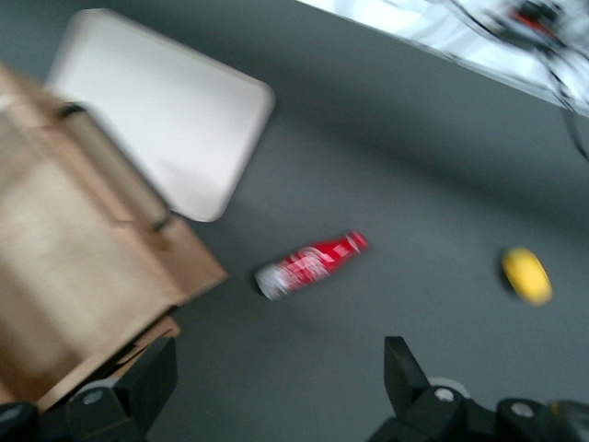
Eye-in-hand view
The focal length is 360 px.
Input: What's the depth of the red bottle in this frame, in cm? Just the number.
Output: 59.3
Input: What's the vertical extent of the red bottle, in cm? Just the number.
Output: 2.4
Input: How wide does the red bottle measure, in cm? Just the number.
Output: 5.9
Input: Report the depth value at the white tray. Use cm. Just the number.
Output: 61.9
